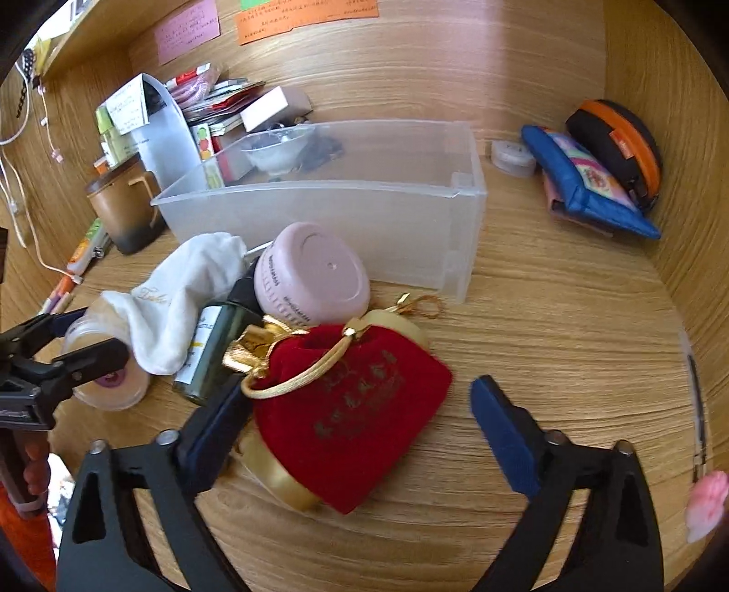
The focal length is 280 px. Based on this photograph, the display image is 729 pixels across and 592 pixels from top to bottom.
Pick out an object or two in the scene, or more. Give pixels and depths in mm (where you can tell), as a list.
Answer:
- clear bin (319,214)
- red pouch (351,410): 99 mm

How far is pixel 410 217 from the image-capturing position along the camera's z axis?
0.14 metres

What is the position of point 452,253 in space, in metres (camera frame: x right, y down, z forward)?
(0.053, -0.028, 0.153)

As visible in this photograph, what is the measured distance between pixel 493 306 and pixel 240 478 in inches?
7.05

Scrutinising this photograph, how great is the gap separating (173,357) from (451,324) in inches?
6.06

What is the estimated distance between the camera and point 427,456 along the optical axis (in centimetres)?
11.5

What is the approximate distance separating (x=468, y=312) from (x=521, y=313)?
0.04 meters

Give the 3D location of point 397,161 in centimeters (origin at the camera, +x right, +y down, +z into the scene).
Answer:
(4.0, -14.8, 26.7)

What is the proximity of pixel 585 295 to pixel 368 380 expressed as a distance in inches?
7.18

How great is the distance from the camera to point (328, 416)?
0.10 m

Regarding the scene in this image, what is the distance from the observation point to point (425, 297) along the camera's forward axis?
180 millimetres

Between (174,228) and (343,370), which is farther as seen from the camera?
(174,228)

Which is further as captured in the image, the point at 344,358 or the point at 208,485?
the point at 344,358

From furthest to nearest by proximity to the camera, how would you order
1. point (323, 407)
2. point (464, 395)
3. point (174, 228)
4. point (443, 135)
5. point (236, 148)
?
point (236, 148) → point (443, 135) → point (174, 228) → point (464, 395) → point (323, 407)

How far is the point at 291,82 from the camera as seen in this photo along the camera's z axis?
30.8 centimetres

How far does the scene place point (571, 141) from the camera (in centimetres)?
21.3

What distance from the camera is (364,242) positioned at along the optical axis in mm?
168

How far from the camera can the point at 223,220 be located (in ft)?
0.60
